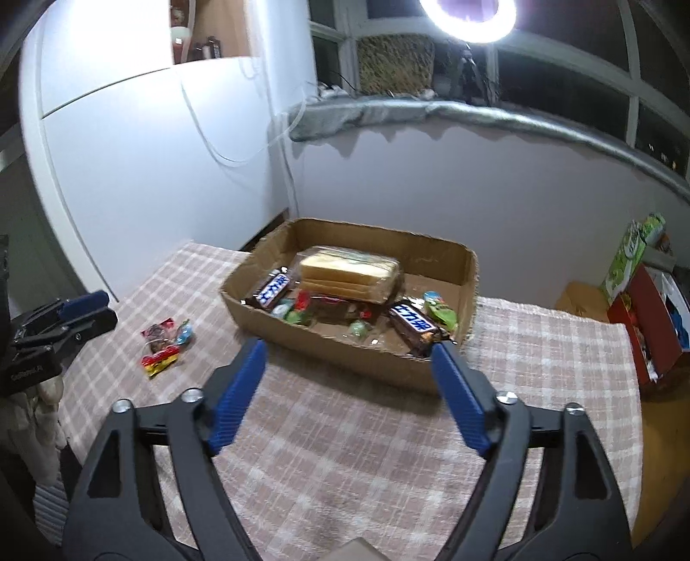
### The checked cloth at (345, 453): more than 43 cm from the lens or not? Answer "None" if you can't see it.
No.

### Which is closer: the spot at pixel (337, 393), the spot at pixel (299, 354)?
The spot at pixel (337, 393).

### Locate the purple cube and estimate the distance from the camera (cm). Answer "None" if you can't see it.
None

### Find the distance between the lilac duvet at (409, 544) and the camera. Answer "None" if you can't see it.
None

